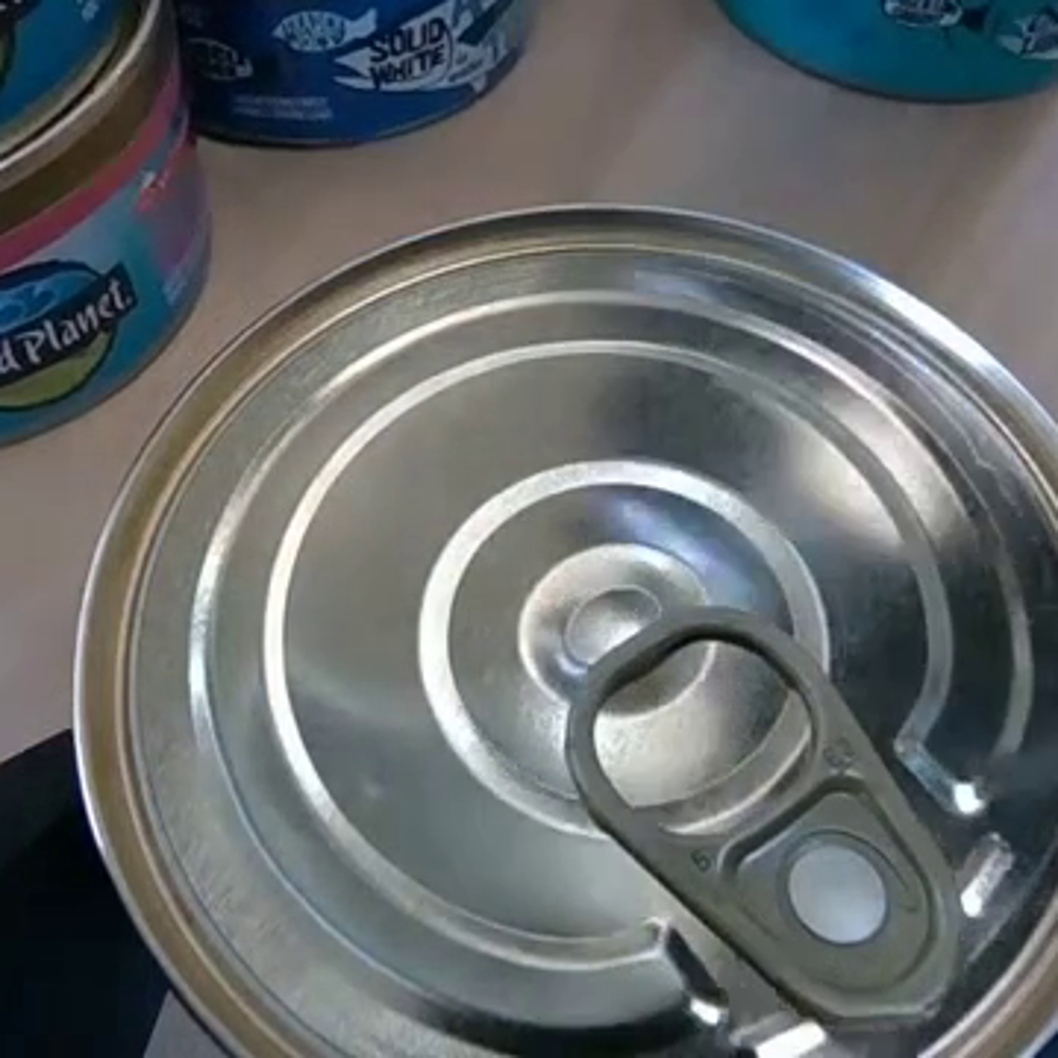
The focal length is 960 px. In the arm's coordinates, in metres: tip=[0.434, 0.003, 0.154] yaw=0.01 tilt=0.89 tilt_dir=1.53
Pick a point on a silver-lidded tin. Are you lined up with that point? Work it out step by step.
Silver-lidded tin: pixel (615, 636)
Spot straight below the gripper: (589, 703)
Offset right in the picture: about -0.002 m
Offset up in the picture: about -0.006 m (as if seen from straight overhead; perspective puts the point's pixel above the landing spot)
Picture right, in the arm's axes = (cos(yaw), sin(yaw)) = (cos(0.01), sin(0.01)) = (1.000, 0.010)
Picture up, in the arm's axes = (-sin(yaw), cos(yaw)) = (-0.010, 1.000)
Move = offset right * picture right + offset up * picture up = -0.002 * (1.000, 0.010) + (-0.006) * (-0.010, 1.000) = (-0.002, -0.006) m
Goal = tip + move = (0.434, 0.003) + (-0.002, -0.006) = (0.432, -0.003) m
Length of the move = sqrt((-0.002)^2 + (-0.006)^2) = 0.006 m
Lined up (within 0.02 m)? 0.006 < 0.02, so yes
